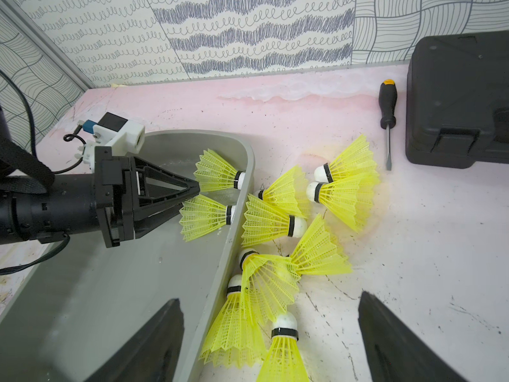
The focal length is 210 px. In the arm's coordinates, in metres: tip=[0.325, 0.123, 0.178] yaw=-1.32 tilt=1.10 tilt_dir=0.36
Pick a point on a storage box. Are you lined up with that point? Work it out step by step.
Storage box: pixel (115, 298)
Going straight down, the gripper lands at: (303, 333)
Error right in the picture ≈ -0.250 m
Error up in the picture ≈ 0.038 m
Picture right, in the arm's axes = (cos(yaw), sin(yaw)) = (cos(-1.32), sin(-1.32)) = (0.248, -0.969)
Picture up, in the arm's axes = (-sin(yaw), cos(yaw)) = (0.969, 0.248)
Move = error right · picture right + error up · picture up = -0.250 · (0.248, -0.969) + 0.038 · (0.969, 0.248) = (-0.025, 0.252) m
Target = tip + move = (0.325, 0.123) + (-0.025, 0.252) = (0.300, 0.375) m
Length of the move = √((-0.025)² + 0.252²) = 0.253 m
Lined up (within 0.02 m)? 0.253 ≥ 0.02, so no
